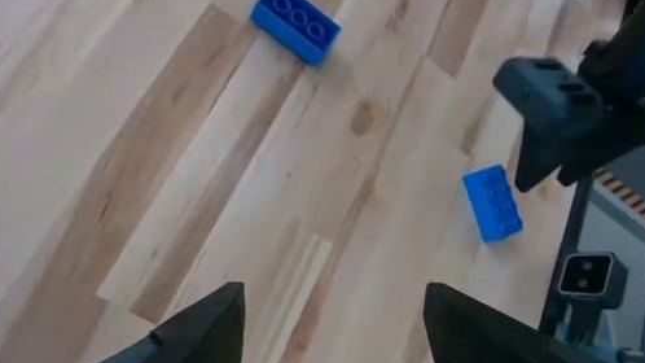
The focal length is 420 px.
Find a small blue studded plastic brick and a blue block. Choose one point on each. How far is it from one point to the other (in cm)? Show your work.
Small blue studded plastic brick: at (487, 183), depth ≈ 37.4 cm
Blue block: at (299, 26), depth ≈ 32.5 cm
Gap in the image plane ≈ 20.4 cm
Depth gap = 37.4 - 32.5 = 4.9 cm
Straight-line distance = √(gap in the image plane² + depth gap²) = √(20.4² + 4.9²) = 21.0 cm
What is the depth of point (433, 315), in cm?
10.2
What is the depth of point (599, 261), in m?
0.38
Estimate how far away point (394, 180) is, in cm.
36.1
